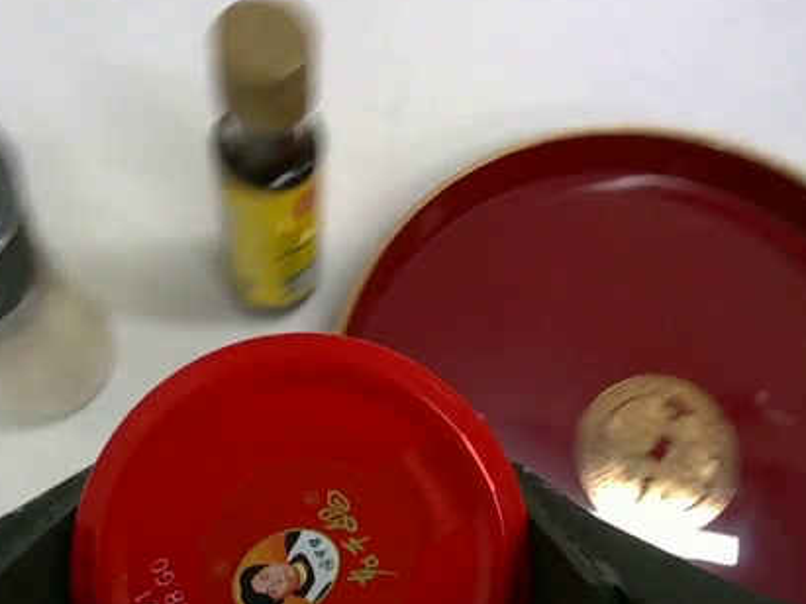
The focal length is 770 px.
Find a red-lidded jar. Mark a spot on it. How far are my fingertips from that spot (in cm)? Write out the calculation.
Where the fingertips would meet: at (308, 474), depth ≈ 14.9 cm
Red-lidded jar: at (301, 563), depth ≈ 10.7 cm
Forward = object depth - fingertip depth = 10.7 - 14.9 = -4.2 cm
Right of the fingertips ≈ 0.0 cm
Down from the fingertips ≈ 0.8 cm
Total distance = √(forward² + right² + down²) = √((-4.2)² + 0.0² + 0.8²) = 4.3 cm
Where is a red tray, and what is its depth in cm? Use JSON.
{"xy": [685, 334], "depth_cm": 35.3}
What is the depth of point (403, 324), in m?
0.343
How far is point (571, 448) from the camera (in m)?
0.333
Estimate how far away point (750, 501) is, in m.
0.332
